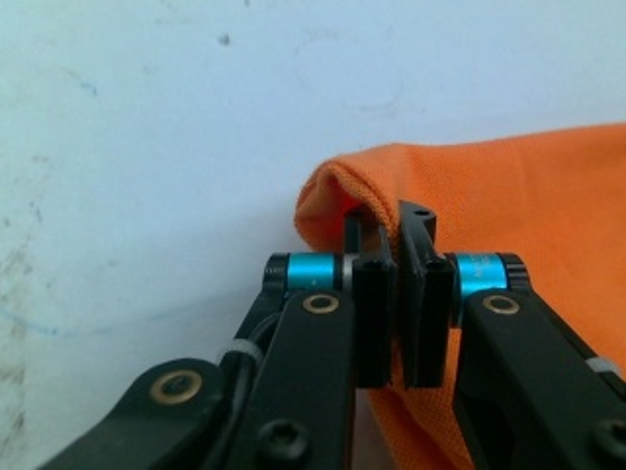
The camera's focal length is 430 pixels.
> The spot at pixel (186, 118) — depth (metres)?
About 0.157 metres from the camera.
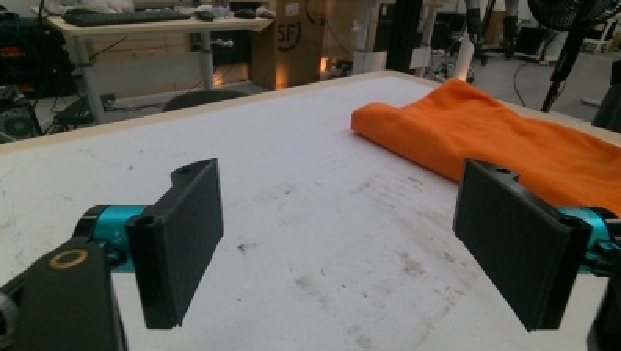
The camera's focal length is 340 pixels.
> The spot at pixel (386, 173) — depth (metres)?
About 0.340 metres from the camera.
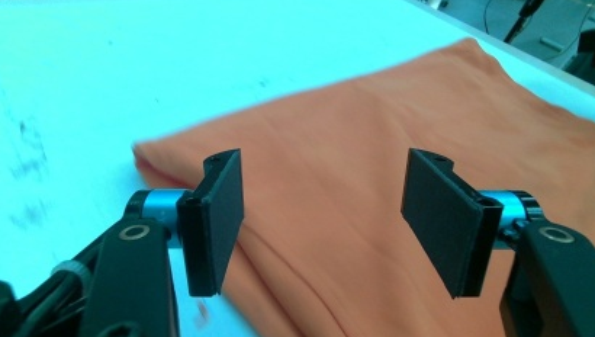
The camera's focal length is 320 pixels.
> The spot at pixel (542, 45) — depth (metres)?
About 2.918 metres from the camera.
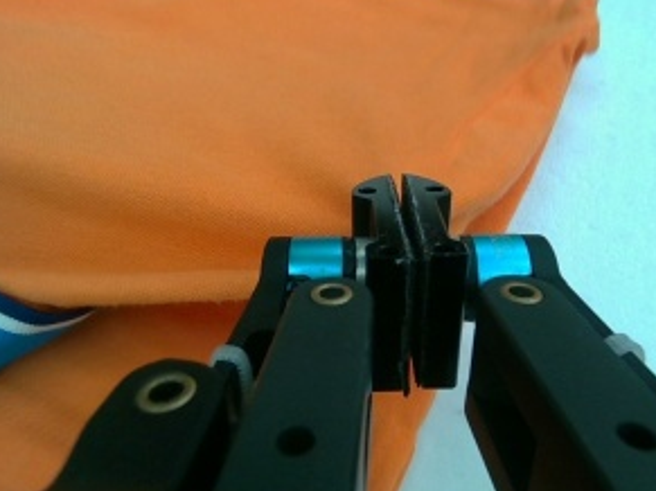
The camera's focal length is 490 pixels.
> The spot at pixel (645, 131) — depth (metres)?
About 0.225 metres from the camera.
